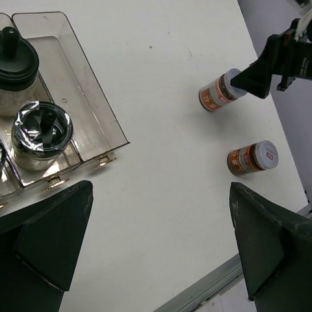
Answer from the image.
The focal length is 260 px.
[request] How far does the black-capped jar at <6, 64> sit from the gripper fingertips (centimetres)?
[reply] 24.2
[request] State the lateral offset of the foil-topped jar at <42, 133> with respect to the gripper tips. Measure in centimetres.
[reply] left by 13.5
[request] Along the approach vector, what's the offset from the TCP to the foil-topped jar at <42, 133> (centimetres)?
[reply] 11.6
